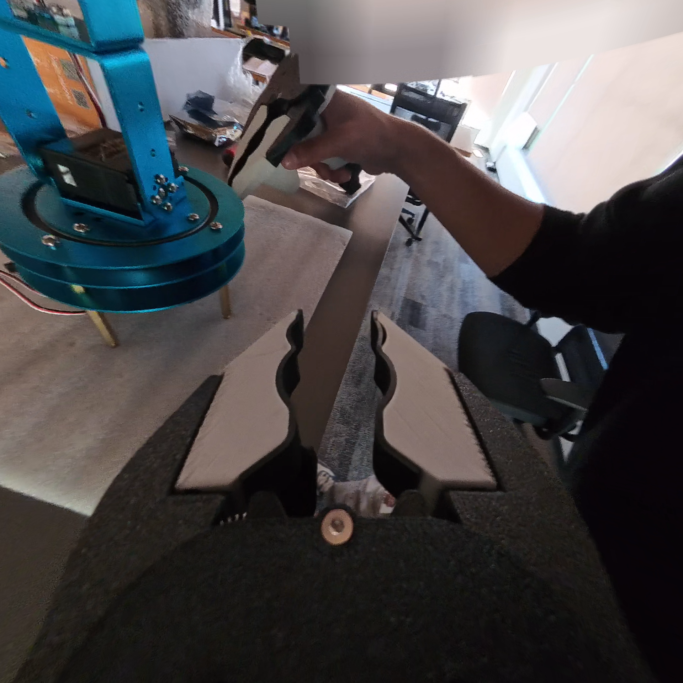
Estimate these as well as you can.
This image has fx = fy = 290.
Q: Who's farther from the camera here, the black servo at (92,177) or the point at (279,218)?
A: the point at (279,218)
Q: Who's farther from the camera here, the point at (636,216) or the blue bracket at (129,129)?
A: the point at (636,216)
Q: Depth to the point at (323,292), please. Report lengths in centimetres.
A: 26.1 centimetres
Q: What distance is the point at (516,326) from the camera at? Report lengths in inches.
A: 52.9 inches
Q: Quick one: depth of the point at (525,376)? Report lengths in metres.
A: 1.150 metres
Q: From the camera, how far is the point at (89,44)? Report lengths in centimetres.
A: 10.4 centimetres
